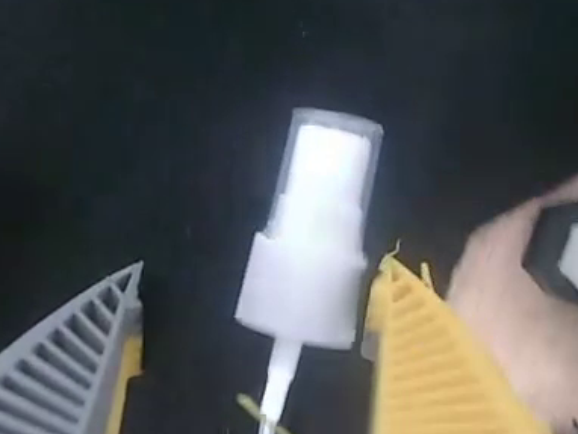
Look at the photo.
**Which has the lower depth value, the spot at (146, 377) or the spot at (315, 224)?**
the spot at (315, 224)

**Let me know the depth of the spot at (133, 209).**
148 mm

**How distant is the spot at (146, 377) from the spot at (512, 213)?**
87 mm

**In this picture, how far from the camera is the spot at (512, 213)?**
153 mm

